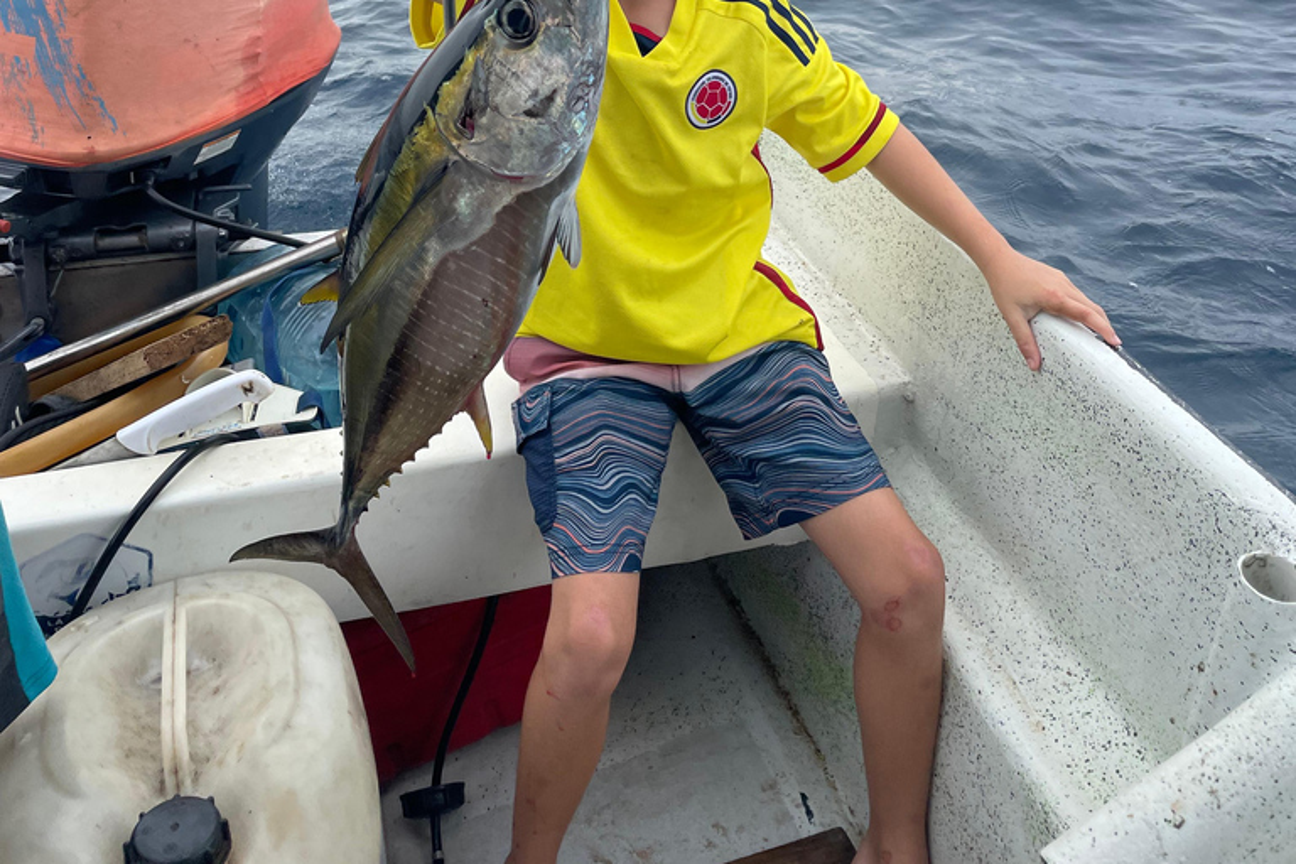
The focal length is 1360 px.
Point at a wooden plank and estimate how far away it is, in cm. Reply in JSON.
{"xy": [149, 360], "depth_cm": 182.5}
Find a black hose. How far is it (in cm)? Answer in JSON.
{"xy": [137, 517], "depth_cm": 160.5}
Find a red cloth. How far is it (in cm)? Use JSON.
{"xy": [442, 675], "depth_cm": 192.6}
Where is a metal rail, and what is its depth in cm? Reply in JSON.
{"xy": [186, 304], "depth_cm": 193.0}
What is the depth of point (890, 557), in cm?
159.1
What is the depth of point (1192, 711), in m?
1.507
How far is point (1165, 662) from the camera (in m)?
1.541
